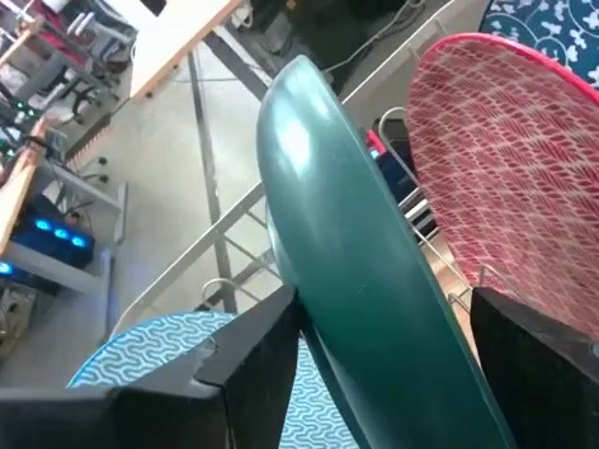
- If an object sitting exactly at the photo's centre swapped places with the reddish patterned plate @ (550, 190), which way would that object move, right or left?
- right
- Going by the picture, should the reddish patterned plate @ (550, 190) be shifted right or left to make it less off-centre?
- left
